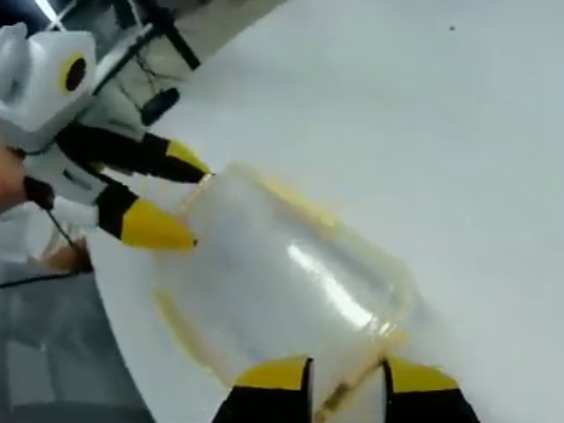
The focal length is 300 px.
Q: Please report the distance between the lens and point column 536, row 167. Give it in cm. Just the number.
A: 18.0
Q: Which is at a greater distance from the camera, point column 120, row 245 or point column 427, row 389?
A: point column 120, row 245
Q: What's the z-distance of point column 210, row 398 from the camera? Give it in cm. Just the number.
A: 21.6
Q: Compare the depth of point column 161, row 201 and point column 375, row 228. Which is farther?
A: point column 161, row 201
